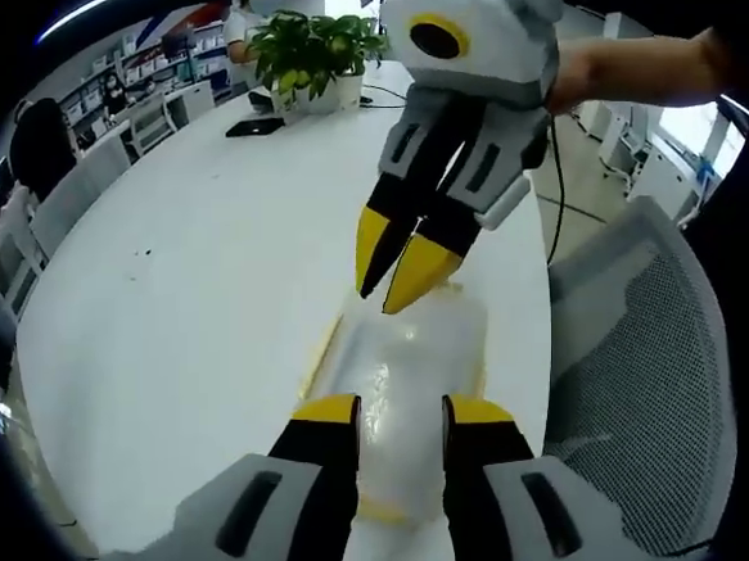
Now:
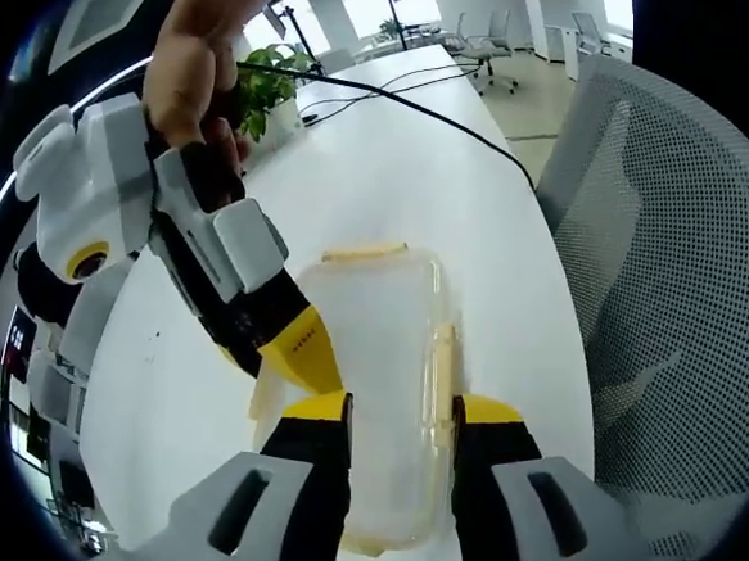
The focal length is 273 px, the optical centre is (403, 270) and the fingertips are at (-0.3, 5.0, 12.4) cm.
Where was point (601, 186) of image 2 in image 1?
[599, 291]
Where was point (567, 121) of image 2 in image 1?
[602, 233]
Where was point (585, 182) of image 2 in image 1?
[588, 283]
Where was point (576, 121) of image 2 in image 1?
[609, 237]
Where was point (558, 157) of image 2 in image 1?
[581, 254]
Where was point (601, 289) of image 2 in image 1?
[567, 360]
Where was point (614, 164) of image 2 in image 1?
[619, 282]
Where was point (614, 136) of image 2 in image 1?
[631, 264]
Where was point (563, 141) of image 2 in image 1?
[591, 246]
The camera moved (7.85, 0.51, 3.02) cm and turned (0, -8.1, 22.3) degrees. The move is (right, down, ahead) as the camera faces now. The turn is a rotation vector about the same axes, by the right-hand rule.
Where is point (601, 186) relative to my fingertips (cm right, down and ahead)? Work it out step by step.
Match in image 1: (599, 291)
Lens distortion: too large to triangulate
Depth by eye ≈ 18.6 cm
Right of the camera ≈ 17.6 cm
Down from the camera ≈ -7.4 cm
Offset = (right, down, depth) - fingertips = (17.6, -7.4, 18.6) - (-0.3, 5.0, 12.4) = (17.9, -12.4, 6.2) cm
If I closed now, would that point be between the fingertips? no
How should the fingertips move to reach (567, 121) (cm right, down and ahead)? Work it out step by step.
Match in image 1: (602, 233)
Lens distortion: too large to triangulate
Depth by eye ≈ 19.9 cm
Right of the camera ≈ 15.9 cm
Down from the camera ≈ -14.5 cm
Offset = (right, down, depth) - fingertips = (15.9, -14.5, 19.9) - (-0.3, 5.0, 12.4) = (16.2, -19.5, 7.5) cm
If I closed now, would that point be between the fingertips? no
